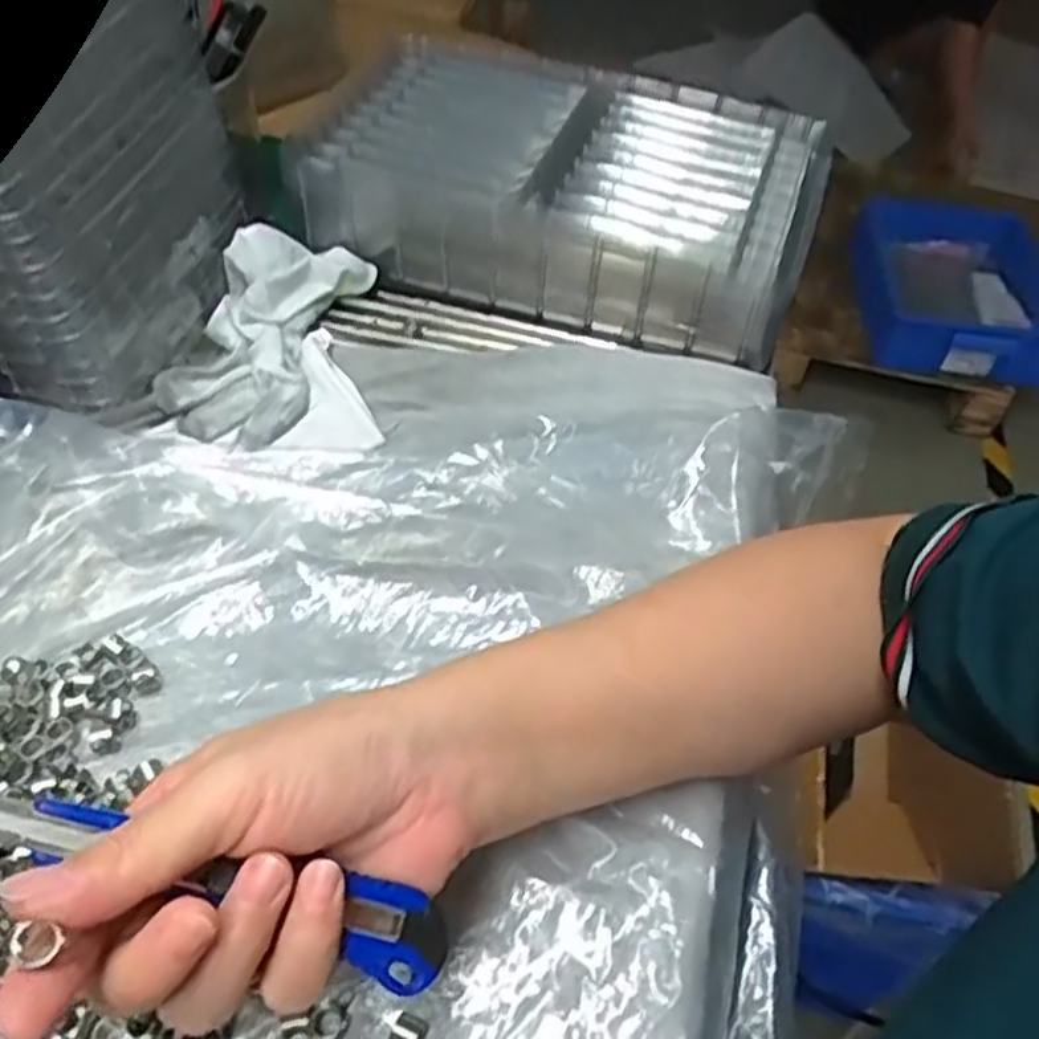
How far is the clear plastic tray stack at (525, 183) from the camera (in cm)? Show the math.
Endpoints: (294, 142), (803, 265)
Actual size ≈ 32.3 cm
Apparent size = √((803 - 294)² + (265 - 142)²) = 524 px
Focal length ≈ 910 px
Depth = focal length · actual size / apparent size = 910 · 32.3 / 524 = 56.1 cm
